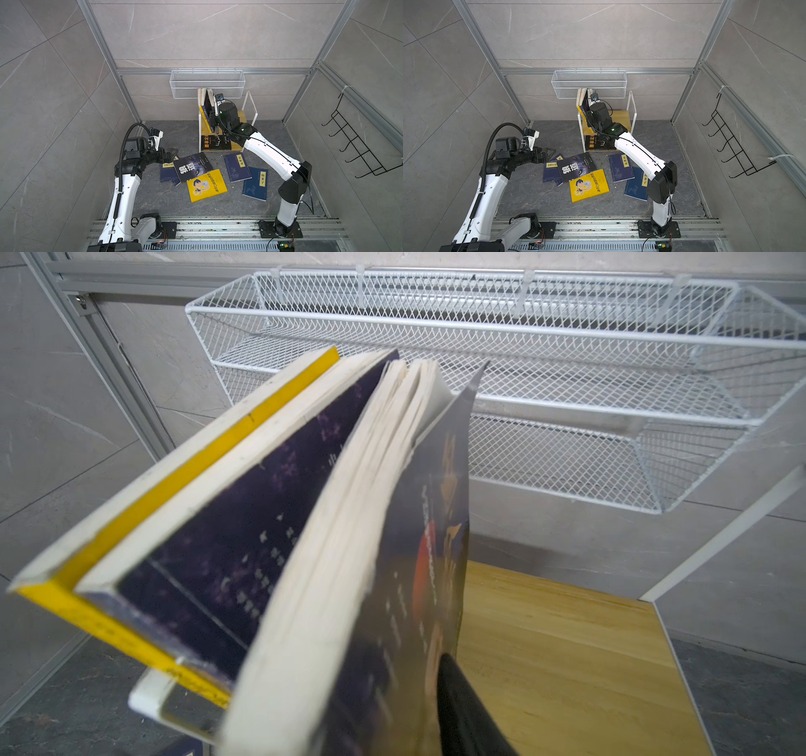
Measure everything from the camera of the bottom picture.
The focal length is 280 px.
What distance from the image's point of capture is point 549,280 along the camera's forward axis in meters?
0.24

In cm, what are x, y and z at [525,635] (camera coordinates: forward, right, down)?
(24.9, 12.4, 10.8)

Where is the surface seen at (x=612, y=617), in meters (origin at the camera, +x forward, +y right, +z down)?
(0.259, 0.209, 0.097)

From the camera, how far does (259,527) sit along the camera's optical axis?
0.279 feet

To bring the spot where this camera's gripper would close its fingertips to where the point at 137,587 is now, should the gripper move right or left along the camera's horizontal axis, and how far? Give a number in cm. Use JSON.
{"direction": "left", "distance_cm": 5.2}

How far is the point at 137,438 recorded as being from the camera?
55.2cm

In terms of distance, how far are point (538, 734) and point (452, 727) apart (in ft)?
0.66

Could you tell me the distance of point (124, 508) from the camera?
7.1cm

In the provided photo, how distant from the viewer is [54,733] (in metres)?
0.38

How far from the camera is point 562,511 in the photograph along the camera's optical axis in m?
0.41

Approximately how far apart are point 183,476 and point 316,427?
0.04m

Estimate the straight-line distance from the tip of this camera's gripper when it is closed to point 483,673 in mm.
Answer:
176

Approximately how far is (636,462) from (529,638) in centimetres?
19.5

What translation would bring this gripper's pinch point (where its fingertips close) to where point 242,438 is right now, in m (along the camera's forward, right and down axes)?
(0.003, -0.048, -0.072)

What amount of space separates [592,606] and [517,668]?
101 millimetres

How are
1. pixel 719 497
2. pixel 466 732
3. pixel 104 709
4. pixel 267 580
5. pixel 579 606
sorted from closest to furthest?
pixel 466 732
pixel 267 580
pixel 579 606
pixel 719 497
pixel 104 709

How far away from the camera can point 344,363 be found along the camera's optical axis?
5.56 inches

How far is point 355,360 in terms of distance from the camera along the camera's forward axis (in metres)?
0.14

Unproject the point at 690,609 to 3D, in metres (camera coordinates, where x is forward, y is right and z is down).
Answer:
(0.440, 0.478, 0.153)

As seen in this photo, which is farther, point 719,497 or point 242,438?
point 719,497

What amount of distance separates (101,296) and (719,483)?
85.6 centimetres

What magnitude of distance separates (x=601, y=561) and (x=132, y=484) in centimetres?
54.9

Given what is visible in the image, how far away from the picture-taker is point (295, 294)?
30.5 cm

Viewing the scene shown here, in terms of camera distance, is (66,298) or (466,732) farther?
(66,298)

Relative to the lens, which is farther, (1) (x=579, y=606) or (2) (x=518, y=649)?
(1) (x=579, y=606)

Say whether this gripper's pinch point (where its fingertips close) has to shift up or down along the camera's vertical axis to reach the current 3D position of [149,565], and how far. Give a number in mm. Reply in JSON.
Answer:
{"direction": "up", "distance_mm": 38}

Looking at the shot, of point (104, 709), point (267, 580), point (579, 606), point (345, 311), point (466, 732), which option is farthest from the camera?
point (104, 709)
